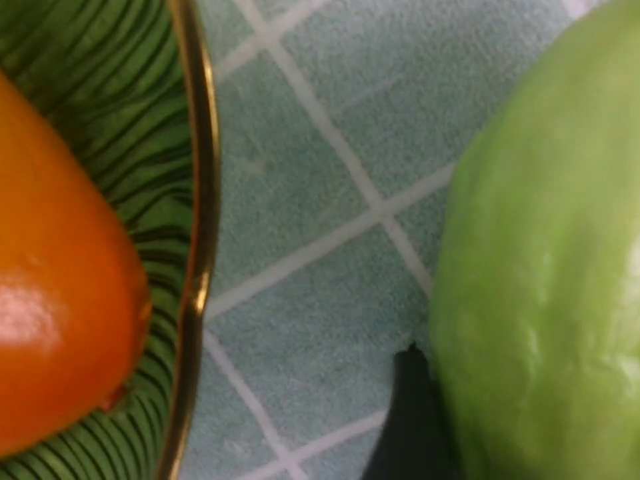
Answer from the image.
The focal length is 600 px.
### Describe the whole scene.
A glossy orange item sits in a green, dark-lined dish with a gold rim on the left. On the right is a large, smooth, light green object that looks like a fruit or vegetable. Both are on a grey-green surface crossed by pale lines, and a dark shape shows at the bottom edge.

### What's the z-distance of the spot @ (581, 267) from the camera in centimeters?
approximately 7.9 centimetres

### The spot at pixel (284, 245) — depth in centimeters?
approximately 12.6 centimetres

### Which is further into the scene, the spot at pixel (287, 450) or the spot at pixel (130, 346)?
the spot at pixel (287, 450)

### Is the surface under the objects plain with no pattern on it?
No, it has pale lines.

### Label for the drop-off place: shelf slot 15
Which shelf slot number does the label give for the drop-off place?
The label gives shelf slot 15.

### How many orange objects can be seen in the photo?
There is one orange object.

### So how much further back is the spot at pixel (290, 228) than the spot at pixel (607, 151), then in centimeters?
approximately 4.6 centimetres

